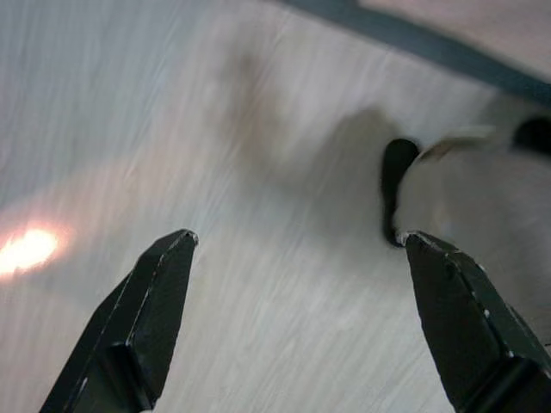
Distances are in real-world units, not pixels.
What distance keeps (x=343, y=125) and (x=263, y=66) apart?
0.527 feet

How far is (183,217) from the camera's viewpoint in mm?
634

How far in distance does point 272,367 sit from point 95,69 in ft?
2.084

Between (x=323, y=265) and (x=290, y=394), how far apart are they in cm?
28.1

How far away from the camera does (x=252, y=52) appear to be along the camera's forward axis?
567mm

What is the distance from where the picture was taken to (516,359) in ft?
0.213

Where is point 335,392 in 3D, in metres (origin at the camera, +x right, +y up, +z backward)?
(0.112, -0.367, -0.685)

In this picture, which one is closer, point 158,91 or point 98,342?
point 98,342

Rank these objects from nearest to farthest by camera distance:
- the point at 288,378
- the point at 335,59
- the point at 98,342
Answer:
the point at 98,342 < the point at 335,59 < the point at 288,378

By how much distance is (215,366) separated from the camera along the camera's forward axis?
2.298 ft

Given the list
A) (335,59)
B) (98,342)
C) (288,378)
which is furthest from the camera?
(288,378)

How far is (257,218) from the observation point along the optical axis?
623 mm

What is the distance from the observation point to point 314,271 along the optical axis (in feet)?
2.086

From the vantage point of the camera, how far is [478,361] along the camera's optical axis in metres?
0.073

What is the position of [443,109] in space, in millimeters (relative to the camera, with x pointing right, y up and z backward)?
(265, 154, -560)

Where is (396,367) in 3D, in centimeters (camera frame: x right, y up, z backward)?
(22.3, -30.7, -66.1)

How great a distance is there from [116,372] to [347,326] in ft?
2.089

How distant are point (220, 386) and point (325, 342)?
23.6 cm

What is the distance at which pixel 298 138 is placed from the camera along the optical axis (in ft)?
1.929

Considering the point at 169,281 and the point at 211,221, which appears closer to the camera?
the point at 169,281

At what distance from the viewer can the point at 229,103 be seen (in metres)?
0.586

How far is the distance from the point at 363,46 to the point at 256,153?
0.789 ft
